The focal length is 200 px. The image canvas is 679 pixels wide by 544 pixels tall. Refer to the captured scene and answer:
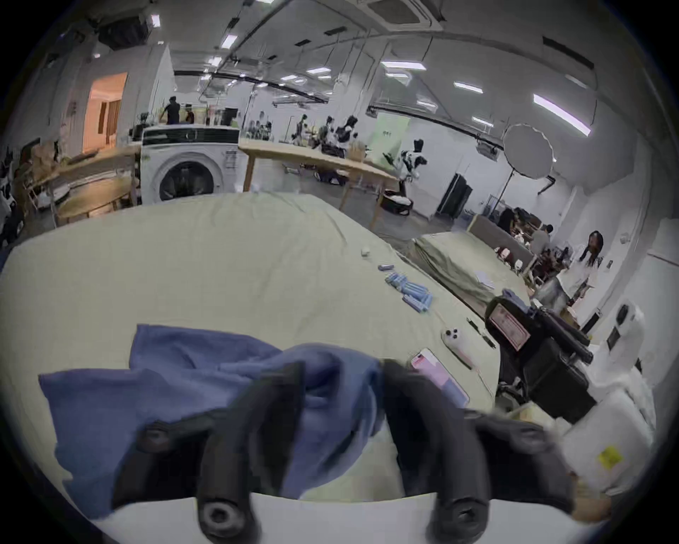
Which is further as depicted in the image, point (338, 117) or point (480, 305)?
point (338, 117)

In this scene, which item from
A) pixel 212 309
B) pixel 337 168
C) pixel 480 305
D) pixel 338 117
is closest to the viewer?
pixel 212 309

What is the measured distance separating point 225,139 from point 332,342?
119.8cm

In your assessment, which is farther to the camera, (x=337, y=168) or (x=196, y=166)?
(x=337, y=168)

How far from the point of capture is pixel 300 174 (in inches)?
160.18

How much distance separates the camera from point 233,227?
0.543 m

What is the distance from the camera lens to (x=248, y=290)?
15.14 inches

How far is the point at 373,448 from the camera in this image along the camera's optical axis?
21.9 centimetres

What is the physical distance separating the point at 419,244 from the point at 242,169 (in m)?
1.382

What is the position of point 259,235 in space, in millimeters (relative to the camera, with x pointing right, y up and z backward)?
(-235, 107, -551)

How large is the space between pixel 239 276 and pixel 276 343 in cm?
17.8

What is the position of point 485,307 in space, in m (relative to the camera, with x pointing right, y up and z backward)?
(1.029, -0.244, -1.170)

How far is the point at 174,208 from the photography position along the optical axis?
52.9cm

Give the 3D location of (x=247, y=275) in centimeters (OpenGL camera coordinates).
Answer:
(-20.3, -0.6, -41.5)

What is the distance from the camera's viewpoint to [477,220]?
8.760ft

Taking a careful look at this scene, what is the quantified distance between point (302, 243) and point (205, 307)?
349 mm

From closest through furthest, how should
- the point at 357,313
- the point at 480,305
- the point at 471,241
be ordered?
the point at 357,313
the point at 480,305
the point at 471,241

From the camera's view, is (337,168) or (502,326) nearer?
(502,326)

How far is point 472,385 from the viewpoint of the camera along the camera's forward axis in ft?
1.155

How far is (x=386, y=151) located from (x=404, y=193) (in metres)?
1.336

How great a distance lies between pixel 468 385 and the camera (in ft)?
1.145

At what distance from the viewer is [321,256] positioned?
1.895 ft

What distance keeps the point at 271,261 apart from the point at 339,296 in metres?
0.187
